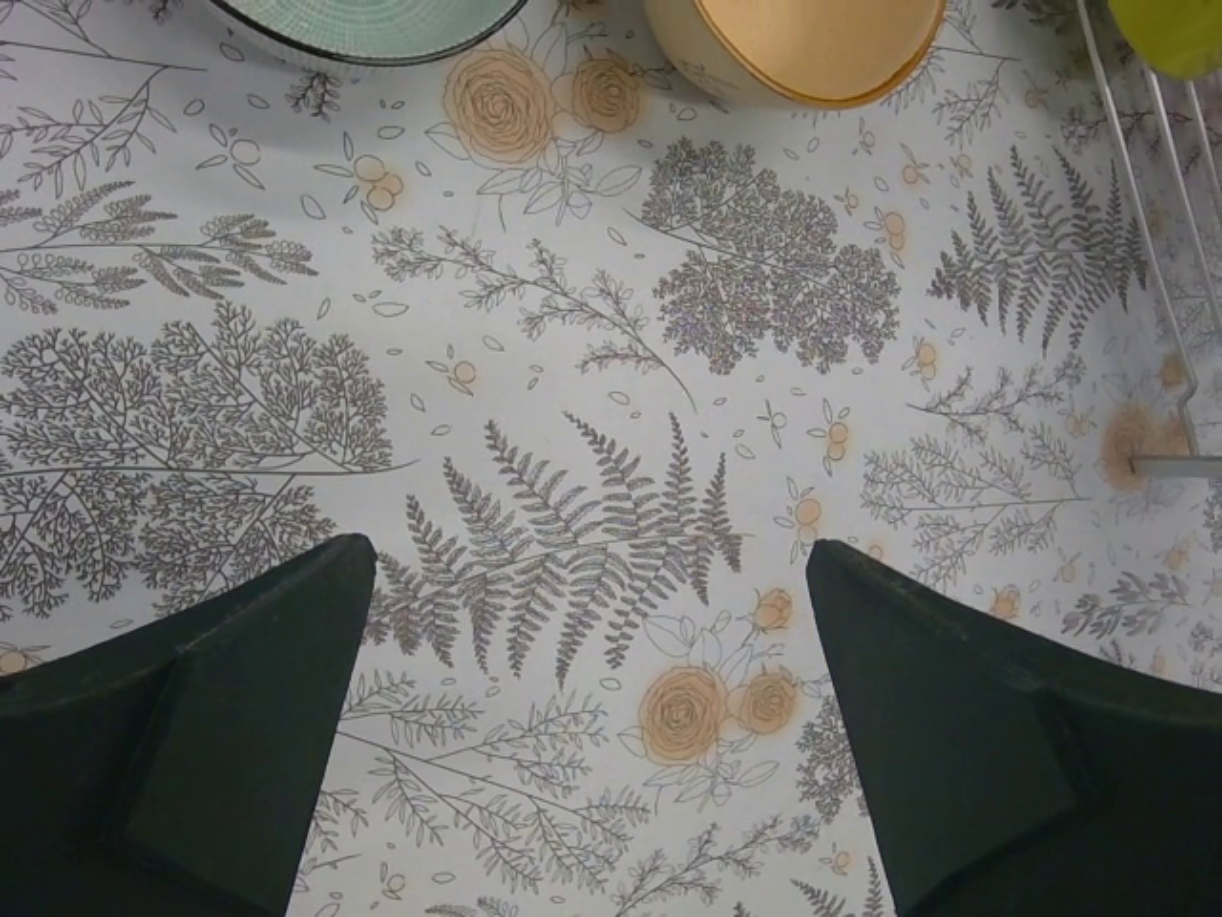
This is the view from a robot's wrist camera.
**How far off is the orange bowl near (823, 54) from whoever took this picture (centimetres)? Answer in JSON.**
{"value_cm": 27.1}

